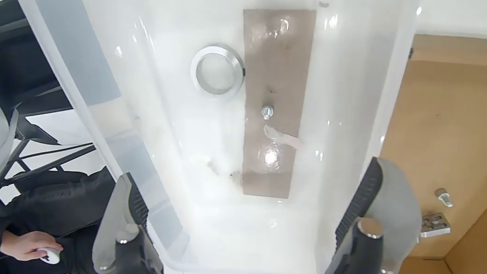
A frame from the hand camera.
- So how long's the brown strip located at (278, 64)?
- About 21.4 cm, I think.
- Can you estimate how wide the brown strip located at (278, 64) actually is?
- Maybe 5.8 cm.
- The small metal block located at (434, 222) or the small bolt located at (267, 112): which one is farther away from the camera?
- The small metal block is further away.
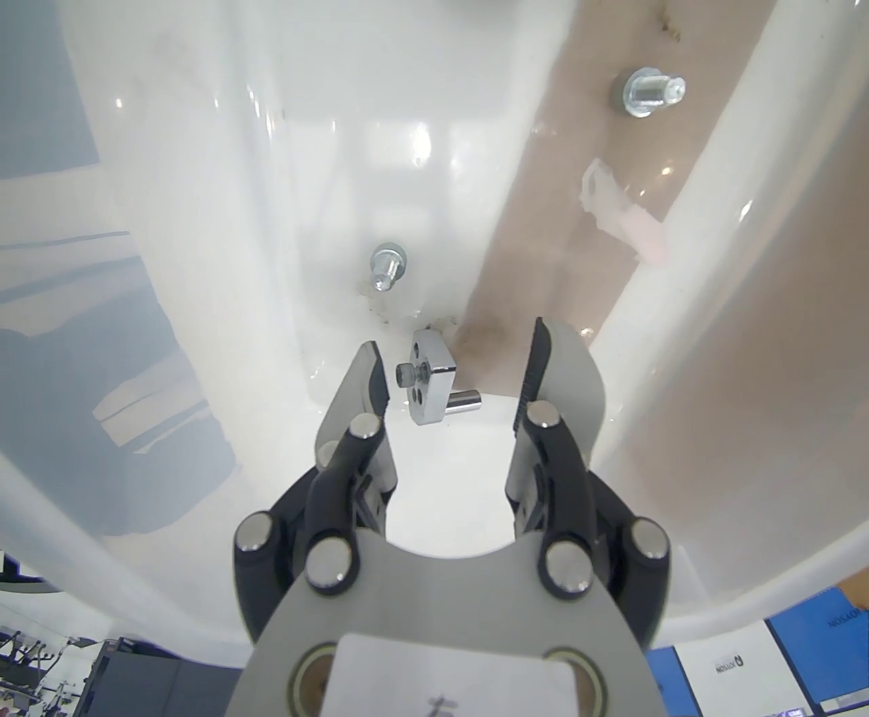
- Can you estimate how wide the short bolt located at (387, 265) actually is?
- Maybe 1.3 cm.
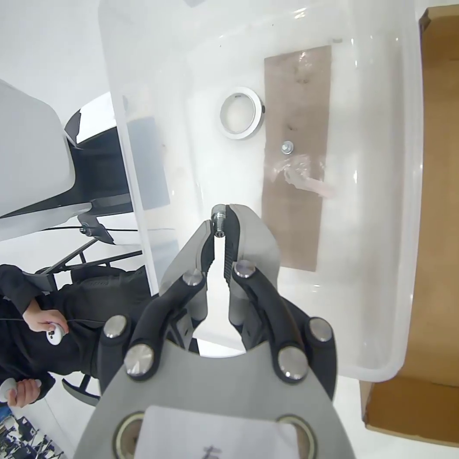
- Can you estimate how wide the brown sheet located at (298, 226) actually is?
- Maybe 5.7 cm.
